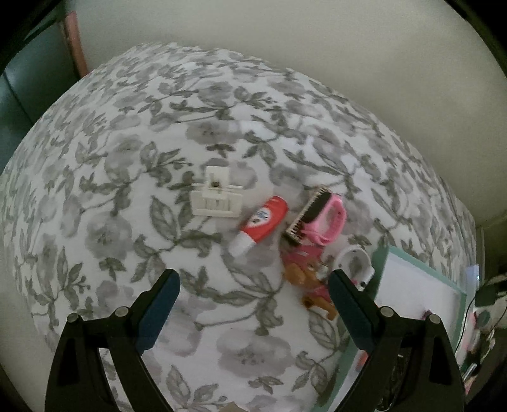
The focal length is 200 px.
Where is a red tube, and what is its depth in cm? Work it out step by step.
Position in the image: (263, 222)
Edges: (231, 254), (284, 201)
Span in pixels = √((284 − 231)² + (254 − 201)²) = 75 px
Real span ≈ 7.7 cm
Distance from the camera = focal length × real span ÷ span in pixels = 200 × 7.7 ÷ 75 = 20.5 cm
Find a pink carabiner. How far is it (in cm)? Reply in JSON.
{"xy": [310, 229], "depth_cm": 18.3}
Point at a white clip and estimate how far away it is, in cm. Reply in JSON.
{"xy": [215, 198], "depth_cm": 18.0}
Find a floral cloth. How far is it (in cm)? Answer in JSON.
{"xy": [95, 215], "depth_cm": 18.7}
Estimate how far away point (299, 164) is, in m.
0.24
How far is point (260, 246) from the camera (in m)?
0.20
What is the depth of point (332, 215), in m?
0.23
